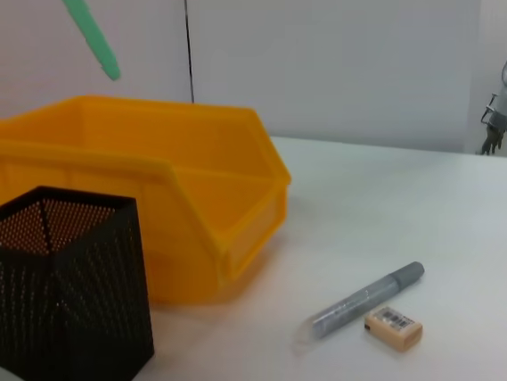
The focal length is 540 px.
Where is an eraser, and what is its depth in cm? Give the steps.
Position in the image: (394, 327)
Opposite edges: (369, 313), (417, 342)
Size in pixels = sqrt((417 - 369)^2 + (342 - 313)^2) = 56 px
True size ≈ 3.6 cm
Depth = focal length * true size / size in pixels = 540 * 3.6 / 56 = 34.7 cm
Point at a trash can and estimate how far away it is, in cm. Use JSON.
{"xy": [159, 211], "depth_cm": 37.3}
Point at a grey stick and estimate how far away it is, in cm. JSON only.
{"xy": [366, 295], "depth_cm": 39.9}
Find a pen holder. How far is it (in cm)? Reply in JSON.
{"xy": [66, 292], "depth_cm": 27.3}
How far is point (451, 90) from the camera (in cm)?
72.4
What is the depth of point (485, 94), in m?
2.388
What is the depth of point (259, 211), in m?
0.425
